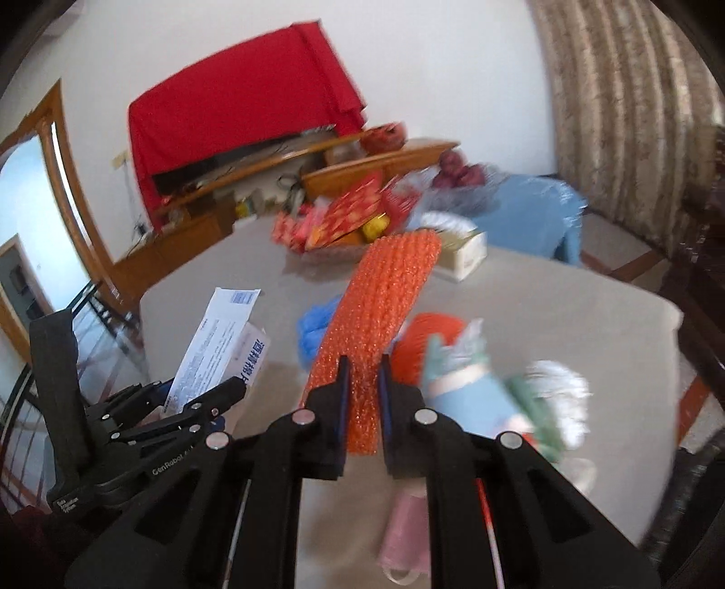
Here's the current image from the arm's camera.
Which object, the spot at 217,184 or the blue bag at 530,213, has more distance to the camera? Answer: It would be the spot at 217,184.
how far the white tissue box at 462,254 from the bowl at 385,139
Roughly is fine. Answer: I'd say 109 centimetres.
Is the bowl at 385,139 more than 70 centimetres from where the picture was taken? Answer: Yes.
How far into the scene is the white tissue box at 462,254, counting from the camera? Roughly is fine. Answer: The camera is 40 centimetres from the white tissue box at 462,254.
